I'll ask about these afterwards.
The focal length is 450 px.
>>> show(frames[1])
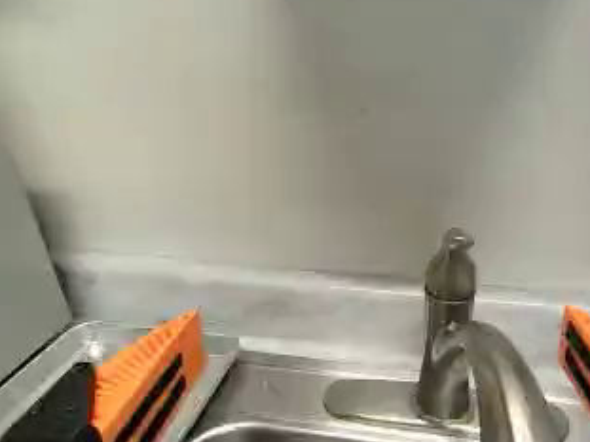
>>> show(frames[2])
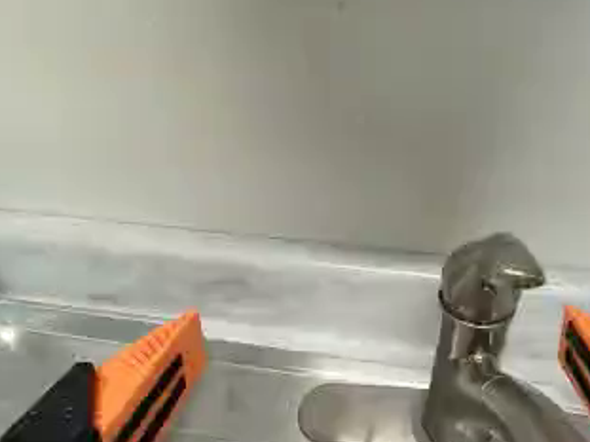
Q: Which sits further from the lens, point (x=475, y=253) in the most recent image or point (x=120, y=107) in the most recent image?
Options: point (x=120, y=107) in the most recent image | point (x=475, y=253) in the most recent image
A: point (x=120, y=107) in the most recent image
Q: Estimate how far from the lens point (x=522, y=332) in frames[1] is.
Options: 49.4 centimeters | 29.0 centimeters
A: 49.4 centimeters
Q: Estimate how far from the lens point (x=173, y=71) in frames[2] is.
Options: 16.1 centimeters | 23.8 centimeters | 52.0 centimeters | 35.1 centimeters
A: 35.1 centimeters
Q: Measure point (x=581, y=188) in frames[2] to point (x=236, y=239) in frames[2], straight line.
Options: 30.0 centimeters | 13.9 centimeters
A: 30.0 centimeters
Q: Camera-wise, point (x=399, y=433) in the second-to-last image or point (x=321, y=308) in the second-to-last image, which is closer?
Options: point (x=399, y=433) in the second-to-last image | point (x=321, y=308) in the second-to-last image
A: point (x=399, y=433) in the second-to-last image
